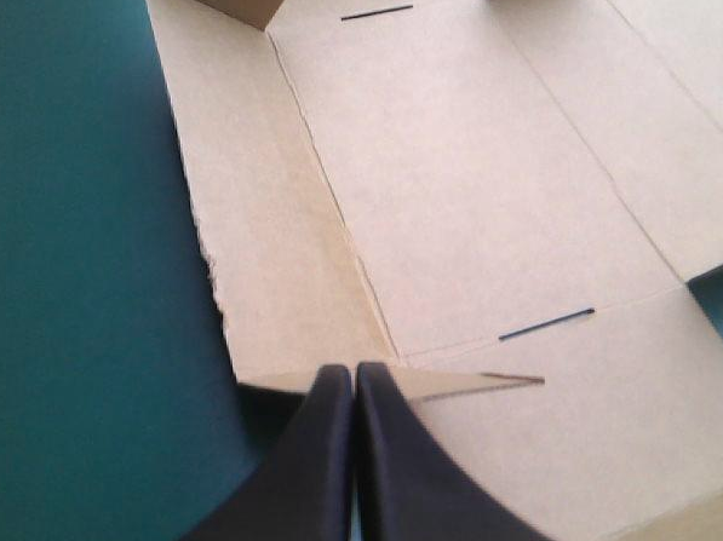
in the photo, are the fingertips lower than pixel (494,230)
Yes
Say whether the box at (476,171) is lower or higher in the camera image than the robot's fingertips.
Higher
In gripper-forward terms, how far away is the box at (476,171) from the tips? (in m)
0.269 metres
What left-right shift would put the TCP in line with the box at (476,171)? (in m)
Right 0.080 metres
